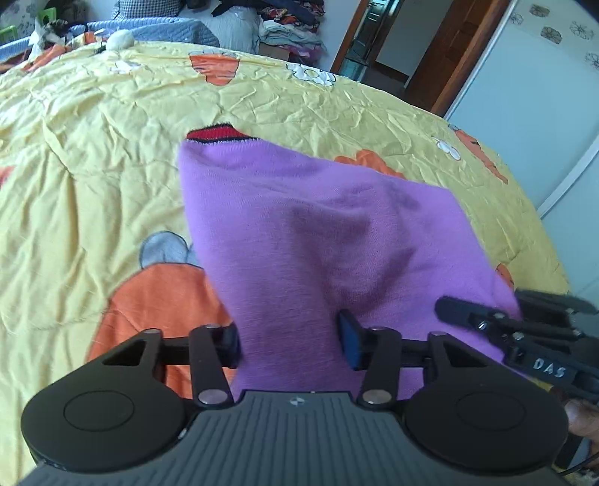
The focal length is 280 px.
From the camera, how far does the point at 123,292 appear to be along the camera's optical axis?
15.4 centimetres

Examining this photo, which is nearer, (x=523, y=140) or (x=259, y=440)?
(x=259, y=440)

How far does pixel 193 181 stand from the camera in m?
0.17

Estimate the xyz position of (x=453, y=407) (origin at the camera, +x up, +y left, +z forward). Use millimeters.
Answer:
(-37, -37, 50)

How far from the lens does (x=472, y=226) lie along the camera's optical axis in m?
0.32

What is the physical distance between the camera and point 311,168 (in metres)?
0.24

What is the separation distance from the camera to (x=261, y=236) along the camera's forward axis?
14.1 cm

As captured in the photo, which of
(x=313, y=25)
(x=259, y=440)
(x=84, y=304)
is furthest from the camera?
(x=313, y=25)

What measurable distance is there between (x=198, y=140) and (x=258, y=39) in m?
1.69

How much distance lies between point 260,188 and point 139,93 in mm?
269

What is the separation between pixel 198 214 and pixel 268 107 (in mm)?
249

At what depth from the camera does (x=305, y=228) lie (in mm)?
160

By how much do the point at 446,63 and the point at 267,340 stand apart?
2.39 meters

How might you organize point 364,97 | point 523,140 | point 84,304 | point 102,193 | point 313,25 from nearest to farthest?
point 84,304 < point 102,193 < point 364,97 < point 523,140 < point 313,25

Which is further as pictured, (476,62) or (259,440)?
(476,62)

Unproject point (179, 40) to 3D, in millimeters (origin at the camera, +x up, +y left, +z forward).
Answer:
(572, 316, 549)

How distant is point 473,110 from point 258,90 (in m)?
1.15

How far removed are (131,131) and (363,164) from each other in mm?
263

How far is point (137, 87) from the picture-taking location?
11.26 inches

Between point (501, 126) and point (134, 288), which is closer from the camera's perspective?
point (134, 288)

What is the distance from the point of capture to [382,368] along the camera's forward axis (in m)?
0.07

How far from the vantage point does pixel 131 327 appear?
0.14 m

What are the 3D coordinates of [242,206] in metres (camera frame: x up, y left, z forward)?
(0.024, 0.029, 0.151)
